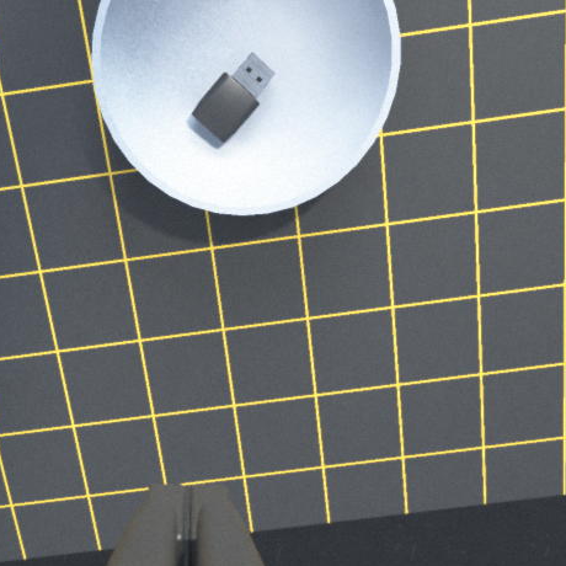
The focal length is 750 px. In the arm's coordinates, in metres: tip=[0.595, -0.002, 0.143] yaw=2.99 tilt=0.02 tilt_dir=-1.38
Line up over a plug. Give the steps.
Plug: at (233, 97)
Spot straight below the gripper: (196, 250)
Gap right in the image ≈ 0.013 m
Gap up in the image ≈ 0.064 m
Image right, in the arm's axes = (cos(yaw), sin(yaw)) = (cos(2.99), sin(2.99)) = (-0.989, 0.151)
Image up, in the arm's axes = (-sin(yaw), cos(yaw)) = (-0.151, -0.989)
Move = gap right · image right + gap up · image up = 0.013 · (-0.989, 0.151) + 0.064 · (-0.151, -0.989) = (-0.023, -0.061) m
Goal = tip + move = (0.595, -0.002) + (-0.023, -0.061) = (0.572, -0.063) m
Length of the move = √((-0.023)² + (-0.061)²) = 0.065 m
Lined up to begin with (within 0.02 m)? 0.065 ≥ 0.02, so no
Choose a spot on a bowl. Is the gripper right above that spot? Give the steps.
Bowl: at (292, 117)
Spot straight below the gripper: (196, 250)
Gap right in the image ≈ 0.036 m
Gap up in the image ≈ 0.056 m
Image right, in the arm's axes = (cos(yaw), sin(yaw)) = (cos(2.99), sin(2.99)) = (-0.989, 0.151)
Image up, in the arm's axes = (-sin(yaw), cos(yaw)) = (-0.151, -0.989)
Move = gap right · image right + gap up · image up = 0.036 · (-0.989, 0.151) + 0.056 · (-0.151, -0.989) = (-0.044, -0.050) m
Goal = tip + move = (0.595, -0.002) + (-0.044, -0.050) = (0.551, -0.052) m
Length of the move = √((-0.044)² + (-0.050)²) = 0.067 m
Lined up (within 0.02 m)? 0.067 ≥ 0.02, so no
